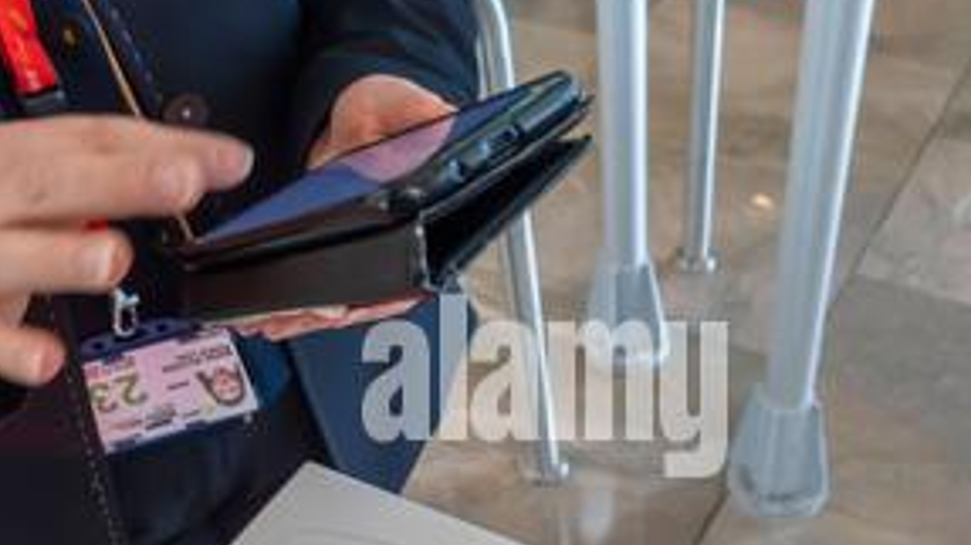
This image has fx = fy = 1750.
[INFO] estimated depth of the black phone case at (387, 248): 652 millimeters
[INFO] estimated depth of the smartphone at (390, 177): 657 millimeters
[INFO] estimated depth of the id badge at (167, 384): 816 millimeters
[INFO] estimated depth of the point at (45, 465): 812 millimeters
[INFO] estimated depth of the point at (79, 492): 820 millimeters
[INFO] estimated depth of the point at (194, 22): 798 millimeters
